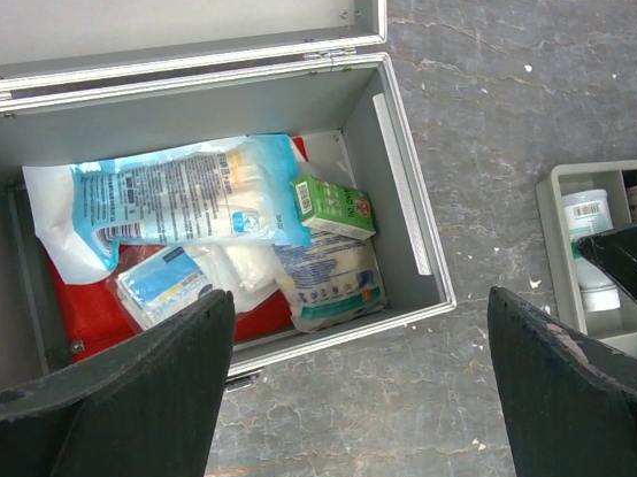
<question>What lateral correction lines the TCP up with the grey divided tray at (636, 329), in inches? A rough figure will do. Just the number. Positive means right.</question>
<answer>10</answer>
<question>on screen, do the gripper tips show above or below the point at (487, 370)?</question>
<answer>above</answer>
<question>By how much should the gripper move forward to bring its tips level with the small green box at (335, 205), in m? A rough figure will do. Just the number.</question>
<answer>0.16</answer>
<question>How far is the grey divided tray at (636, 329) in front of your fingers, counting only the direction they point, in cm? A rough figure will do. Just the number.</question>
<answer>14</answer>
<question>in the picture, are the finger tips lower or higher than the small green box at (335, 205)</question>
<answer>lower</answer>
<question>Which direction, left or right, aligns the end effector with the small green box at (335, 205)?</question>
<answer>left</answer>
